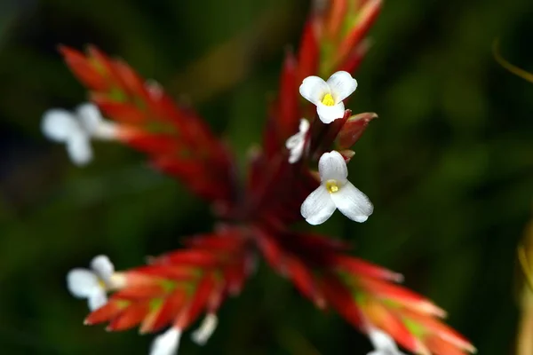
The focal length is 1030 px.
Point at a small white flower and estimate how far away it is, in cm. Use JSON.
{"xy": [77, 130], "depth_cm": 25.8}
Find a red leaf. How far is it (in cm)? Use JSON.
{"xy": [401, 295], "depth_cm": 23.8}
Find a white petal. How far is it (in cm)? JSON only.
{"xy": [353, 202], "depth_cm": 19.7}
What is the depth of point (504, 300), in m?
0.306
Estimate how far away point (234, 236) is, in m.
0.259
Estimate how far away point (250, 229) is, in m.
0.264
